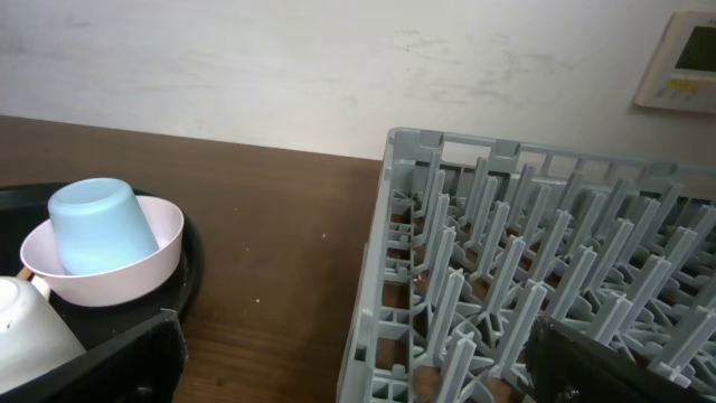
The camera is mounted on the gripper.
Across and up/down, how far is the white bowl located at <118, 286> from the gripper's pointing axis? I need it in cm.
Left: 18.7 cm, then down: 10.8 cm
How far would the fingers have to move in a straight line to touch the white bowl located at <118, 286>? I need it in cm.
26.7 cm
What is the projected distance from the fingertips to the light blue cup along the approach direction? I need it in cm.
17.3 cm
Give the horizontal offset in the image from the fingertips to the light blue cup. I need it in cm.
Left: 19.9 cm
